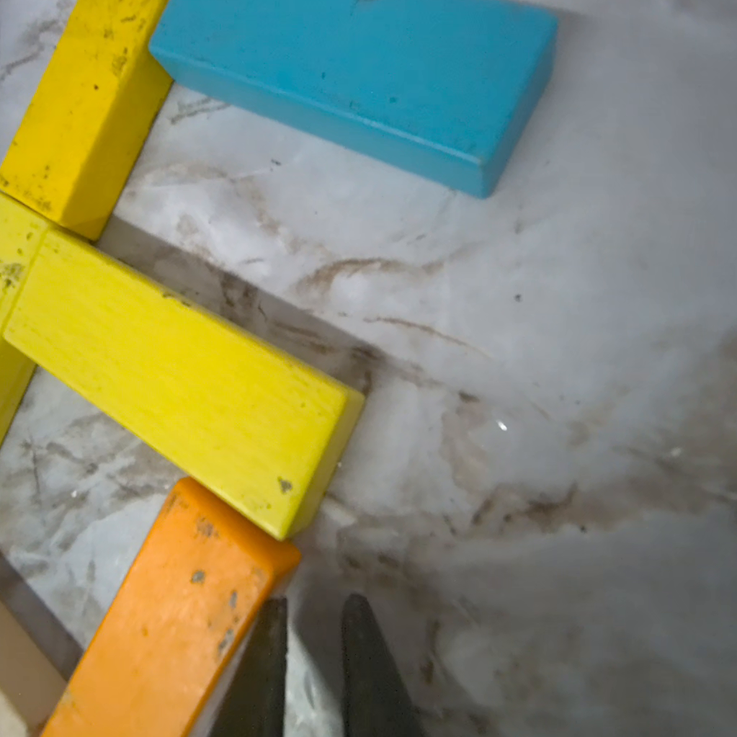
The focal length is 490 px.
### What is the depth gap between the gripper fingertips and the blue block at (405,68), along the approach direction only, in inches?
The blue block at (405,68): 1.8 inches.

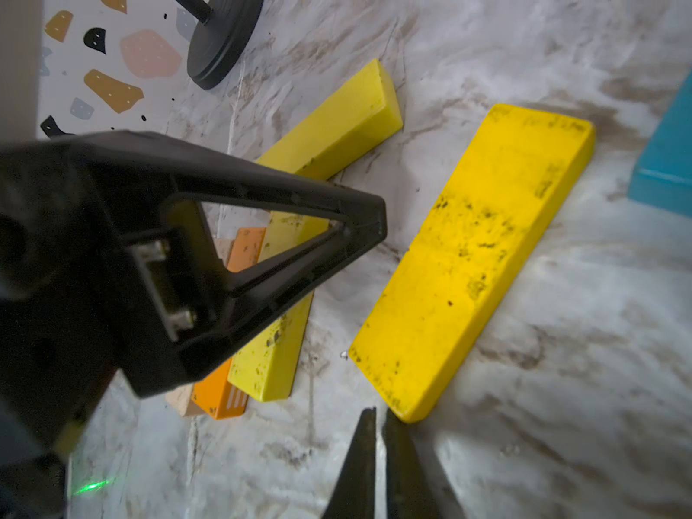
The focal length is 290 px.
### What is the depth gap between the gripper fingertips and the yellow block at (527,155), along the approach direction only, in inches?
The yellow block at (527,155): 0.8 inches.

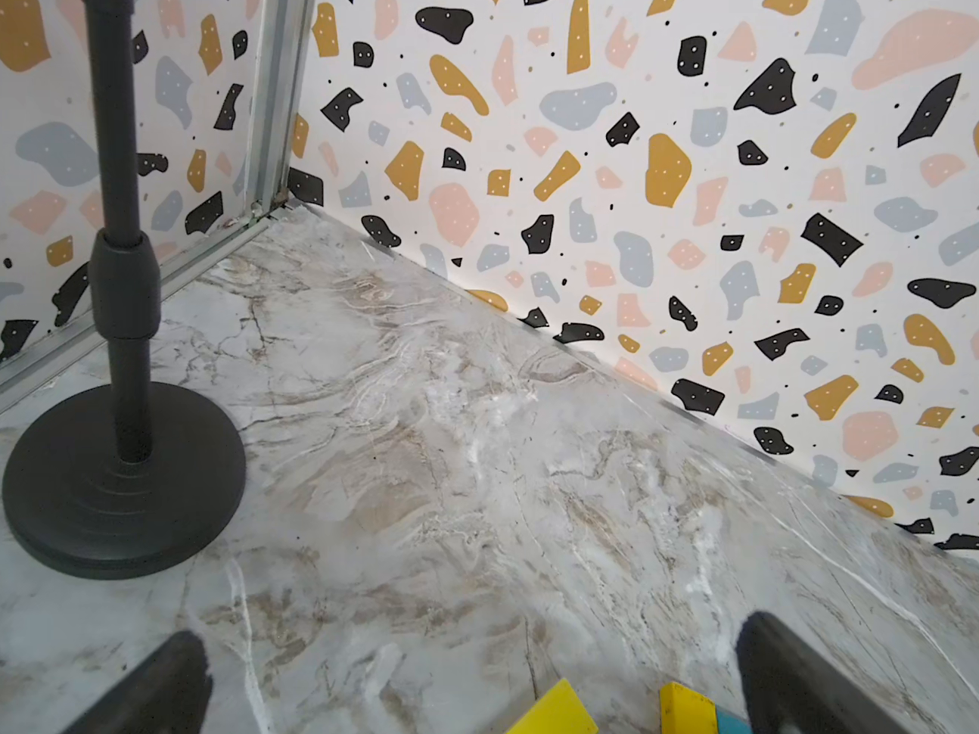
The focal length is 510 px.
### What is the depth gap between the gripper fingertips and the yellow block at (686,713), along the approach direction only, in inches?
The yellow block at (686,713): 4.8 inches.

